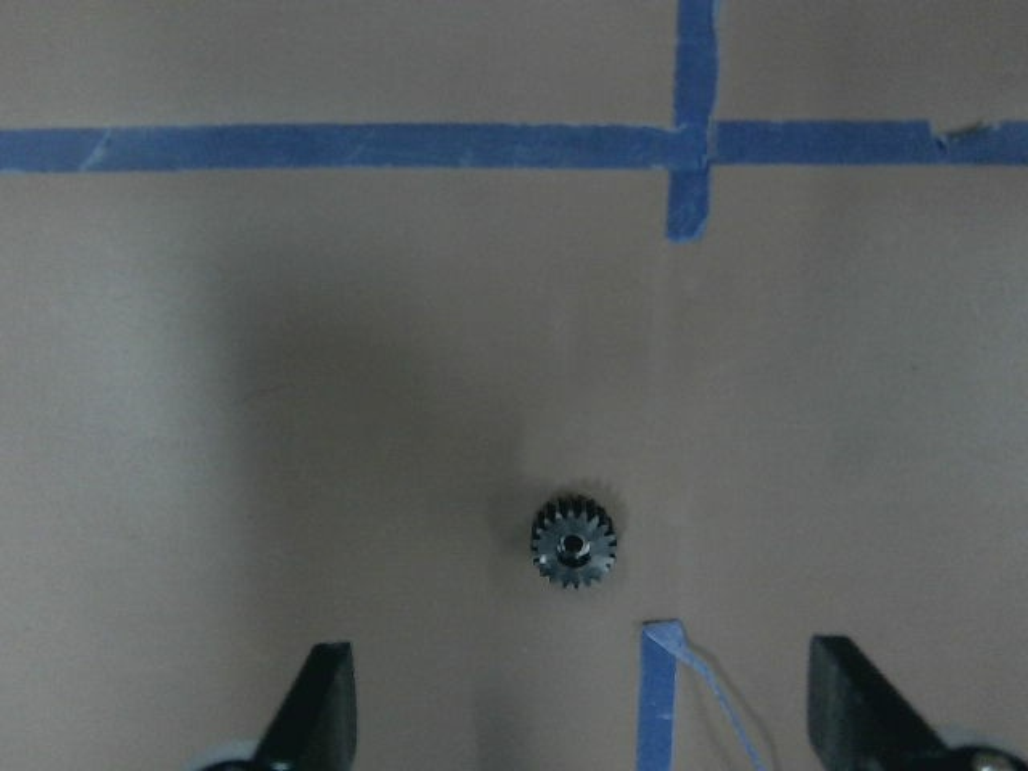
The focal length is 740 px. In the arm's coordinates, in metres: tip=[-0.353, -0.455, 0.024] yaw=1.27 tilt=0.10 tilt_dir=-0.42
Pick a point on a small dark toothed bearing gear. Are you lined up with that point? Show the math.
Small dark toothed bearing gear: at (572, 529)
Where the gripper would land: (568, 586)
Error right in the picture ≈ 0.002 m
Error up in the picture ≈ 0.015 m
Picture right, in the arm's axes = (cos(yaw), sin(yaw)) = (cos(1.27), sin(1.27)) = (0.296, 0.955)
Picture up, in the arm's axes = (-sin(yaw), cos(yaw)) = (-0.955, 0.296)
Move = error right × picture right + error up × picture up = 0.002 × (0.296, 0.955) + 0.015 × (-0.955, 0.296) = (-0.014, 0.006) m
New position = tip + move = (-0.353, -0.455) + (-0.014, 0.006) = (-0.367, -0.449) m
Length of the move = √((-0.014)² + 0.006²) = 0.015 m
Lined up (within 0.02 m)? 0.015 < 0.02, so yes
